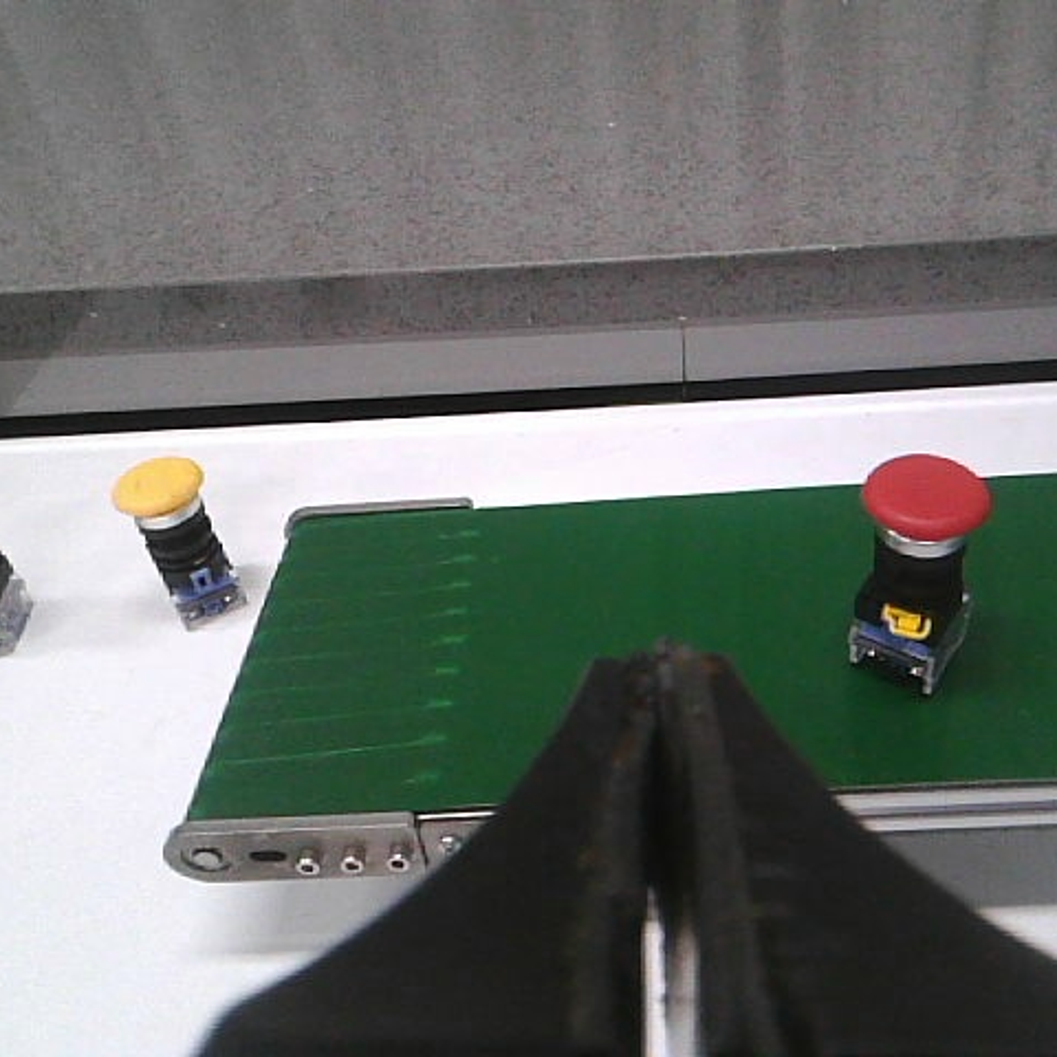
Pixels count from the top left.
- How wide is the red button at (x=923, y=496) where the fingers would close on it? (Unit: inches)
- About 1.5 inches.
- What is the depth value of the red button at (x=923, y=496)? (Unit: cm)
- Looks like 34.0 centimeters.
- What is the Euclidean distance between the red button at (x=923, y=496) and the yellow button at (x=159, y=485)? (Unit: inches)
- About 12.9 inches apart.
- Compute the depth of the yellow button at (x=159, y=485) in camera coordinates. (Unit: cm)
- The camera is 47.4 centimeters from the yellow button at (x=159, y=485).
